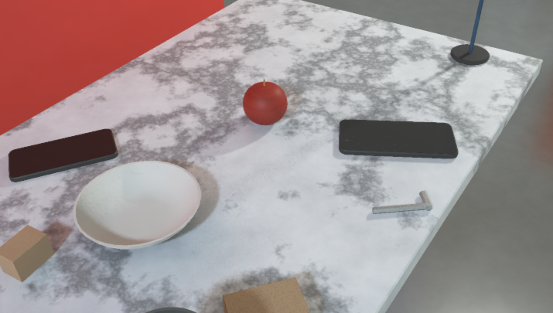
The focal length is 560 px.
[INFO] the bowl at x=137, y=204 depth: 69.5 cm
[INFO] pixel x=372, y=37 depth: 104.3 cm
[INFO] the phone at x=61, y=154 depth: 77.0 cm
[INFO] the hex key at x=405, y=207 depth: 67.8 cm
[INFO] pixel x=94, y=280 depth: 60.7 cm
